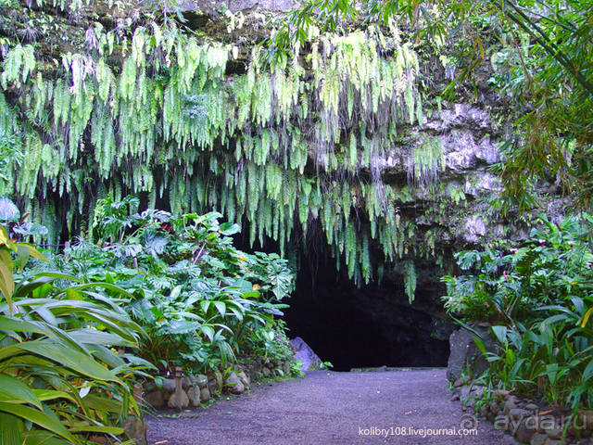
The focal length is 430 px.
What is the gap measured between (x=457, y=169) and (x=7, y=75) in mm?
6459

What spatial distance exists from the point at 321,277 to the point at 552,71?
27.5 ft

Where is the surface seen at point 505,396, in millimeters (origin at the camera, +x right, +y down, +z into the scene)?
(1303, 1084, 2686)

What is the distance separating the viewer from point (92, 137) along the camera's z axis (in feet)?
19.8

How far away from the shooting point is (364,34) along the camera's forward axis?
243 inches

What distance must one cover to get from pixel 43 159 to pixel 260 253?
11.0 feet

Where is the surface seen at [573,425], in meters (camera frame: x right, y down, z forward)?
(1.33, 0.98, 2.08)

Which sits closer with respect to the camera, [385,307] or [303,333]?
[385,307]

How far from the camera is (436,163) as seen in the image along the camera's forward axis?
6727mm

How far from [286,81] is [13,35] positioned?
12.1ft

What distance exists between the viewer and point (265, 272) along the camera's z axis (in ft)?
16.9

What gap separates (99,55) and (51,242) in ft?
9.87

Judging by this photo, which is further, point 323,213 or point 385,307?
point 385,307

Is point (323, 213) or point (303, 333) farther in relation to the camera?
point (303, 333)

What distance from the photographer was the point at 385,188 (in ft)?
22.7

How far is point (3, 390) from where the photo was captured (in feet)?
4.59

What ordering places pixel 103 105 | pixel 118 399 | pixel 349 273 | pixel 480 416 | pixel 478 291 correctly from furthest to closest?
pixel 349 273, pixel 103 105, pixel 478 291, pixel 480 416, pixel 118 399

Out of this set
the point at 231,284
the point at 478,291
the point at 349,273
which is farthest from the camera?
the point at 349,273

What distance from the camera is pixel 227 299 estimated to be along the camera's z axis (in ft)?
12.9

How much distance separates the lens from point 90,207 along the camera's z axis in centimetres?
683

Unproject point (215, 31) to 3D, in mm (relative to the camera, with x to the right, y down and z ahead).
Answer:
(-1190, -2809, 6320)

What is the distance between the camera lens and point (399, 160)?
6.80 m

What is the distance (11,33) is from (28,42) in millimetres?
206
